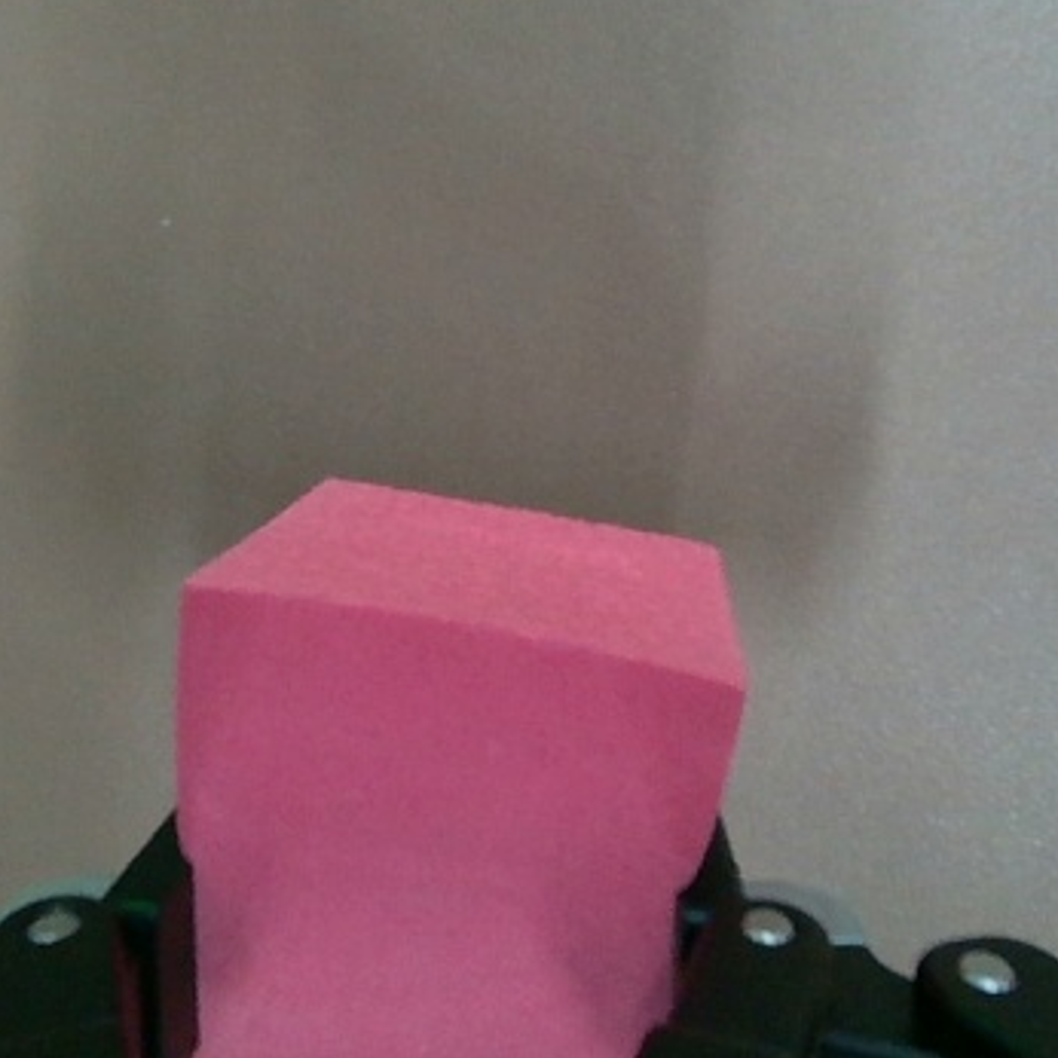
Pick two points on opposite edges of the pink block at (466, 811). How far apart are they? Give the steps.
Actual span ≈ 5.6 cm
Endpoints: (177, 799), (715, 822)
Span in pixels = √((715 − 177)² + (822 − 799)²) = 538 px
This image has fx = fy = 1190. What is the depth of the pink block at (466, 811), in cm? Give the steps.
Distance from the camera = focal length × actual span ÷ span in pixels = 1190 × 5.6 ÷ 538 = 12.4 cm
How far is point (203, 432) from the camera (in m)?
0.21
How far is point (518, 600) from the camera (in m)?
0.13
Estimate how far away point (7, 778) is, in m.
0.23
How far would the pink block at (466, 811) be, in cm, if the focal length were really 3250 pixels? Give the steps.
Distance from the camera = focal length × actual span ÷ span in pixels = 3250 × 5.6 ÷ 538 = 33.8 cm
